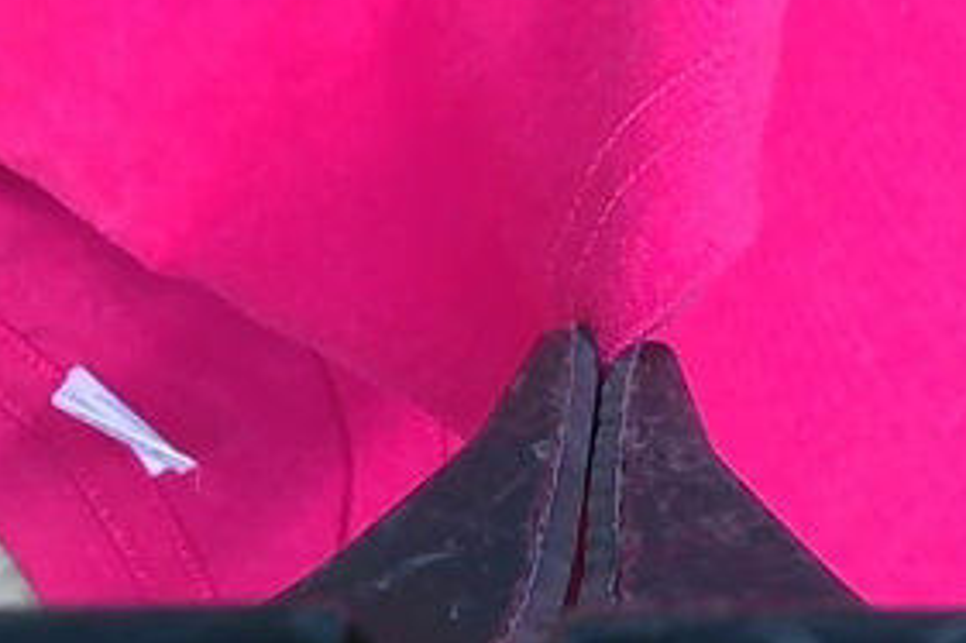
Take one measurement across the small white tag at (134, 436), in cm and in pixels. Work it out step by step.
Physical span: about 2.8 cm
Endpoints: (64, 384), (182, 473)
Span in pixels = sqrt((182 - 64)^2 + (473 - 384)^2) = 148 px
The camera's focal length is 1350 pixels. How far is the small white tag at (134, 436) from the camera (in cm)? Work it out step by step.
Distance from the camera = focal length * physical span / span in pixels = 1350 * 2.8 / 148 = 25.5 cm
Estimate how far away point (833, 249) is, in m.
0.312
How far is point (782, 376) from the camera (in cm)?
30.3
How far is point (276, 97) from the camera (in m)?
0.245
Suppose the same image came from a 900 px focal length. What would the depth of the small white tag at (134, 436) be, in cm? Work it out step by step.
Distance from the camera = focal length * physical span / span in pixels = 900 * 2.8 / 148 = 17.0 cm
